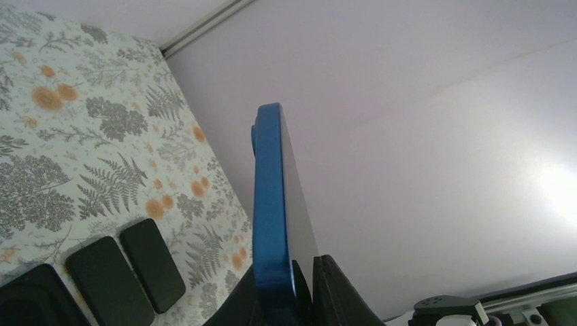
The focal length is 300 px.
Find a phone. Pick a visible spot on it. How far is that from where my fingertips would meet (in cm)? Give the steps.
Where the fingertips would meet: pixel (295, 268), depth ≈ 9.5 cm
Phone: pixel (145, 247), depth ≈ 47.7 cm
Ahead = object depth - fingertip depth = 47.7 - 9.5 = 38.2 cm
Right of the fingertips ≈ -23.7 cm
Down from the fingertips ≈ 10.5 cm
Straight-line distance = √(ahead² + right² + down²) = √(38.2² + (-23.7)² + 10.5²) = 46.2 cm
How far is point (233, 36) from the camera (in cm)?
79.0
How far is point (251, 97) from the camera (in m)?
0.82
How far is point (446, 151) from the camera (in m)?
0.75
